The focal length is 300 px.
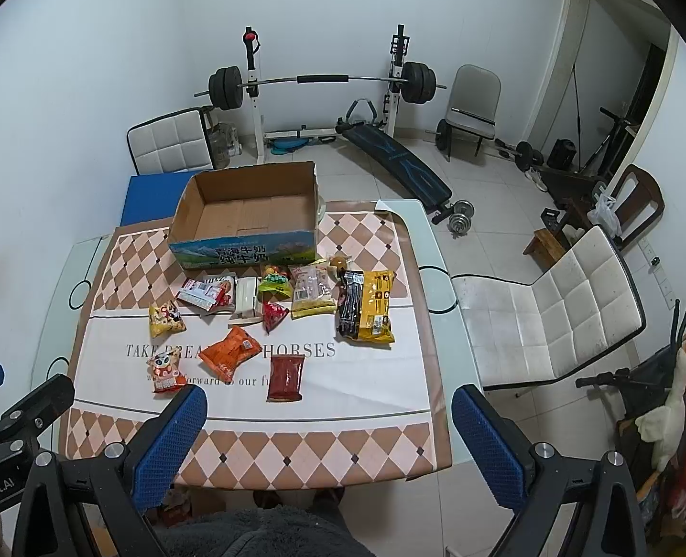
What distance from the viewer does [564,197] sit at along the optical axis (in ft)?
6.948

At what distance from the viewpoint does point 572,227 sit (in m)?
1.922

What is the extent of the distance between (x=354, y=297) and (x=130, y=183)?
4.178ft

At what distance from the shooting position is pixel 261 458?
455 millimetres

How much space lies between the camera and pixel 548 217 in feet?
6.421

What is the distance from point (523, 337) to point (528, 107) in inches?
98.56

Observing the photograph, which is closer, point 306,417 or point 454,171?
point 306,417

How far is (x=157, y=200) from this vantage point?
1.108 meters

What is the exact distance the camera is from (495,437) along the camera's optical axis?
80 millimetres

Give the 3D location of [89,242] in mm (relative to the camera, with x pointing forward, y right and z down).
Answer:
(739, -877, -149)

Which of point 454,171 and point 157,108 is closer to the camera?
point 157,108

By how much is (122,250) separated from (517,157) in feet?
10.283

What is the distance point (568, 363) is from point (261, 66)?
2570mm

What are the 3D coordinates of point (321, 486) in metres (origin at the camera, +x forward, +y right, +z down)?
(0.435, -0.034, 0.372)

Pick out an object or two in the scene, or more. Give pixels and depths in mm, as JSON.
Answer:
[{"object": "orange packet", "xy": [230, 353], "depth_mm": 535}, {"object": "dark red packet", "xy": [286, 377], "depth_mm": 538}, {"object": "yellow packet", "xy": [165, 318], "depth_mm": 558}, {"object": "small cartoon packet", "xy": [165, 372], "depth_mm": 492}, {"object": "empty cardboard box", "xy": [248, 214], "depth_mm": 787}, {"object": "checked cloth", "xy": [312, 446], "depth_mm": 476}]

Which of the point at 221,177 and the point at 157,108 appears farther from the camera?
the point at 157,108

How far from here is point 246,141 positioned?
2.351 meters

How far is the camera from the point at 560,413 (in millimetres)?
1166
